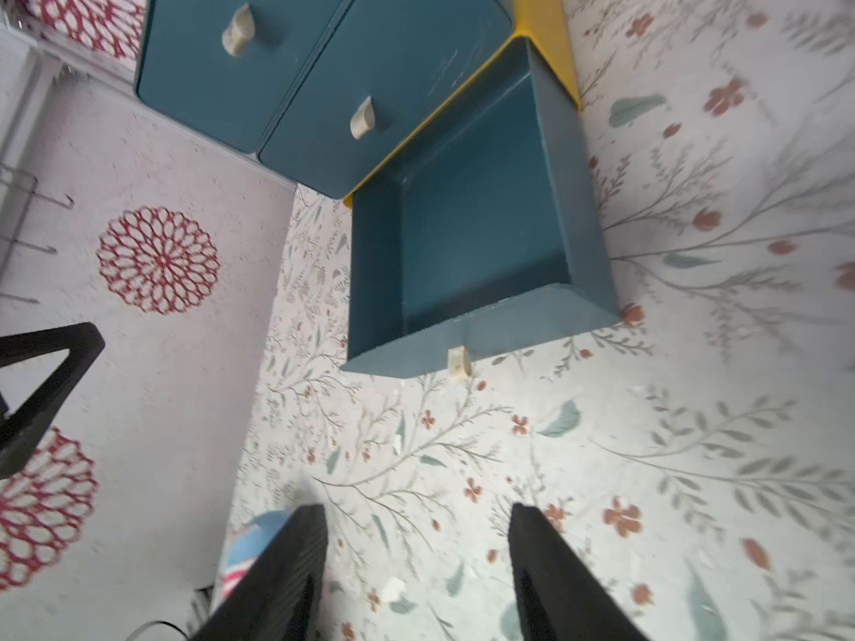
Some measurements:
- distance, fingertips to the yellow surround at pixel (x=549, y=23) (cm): 27.2
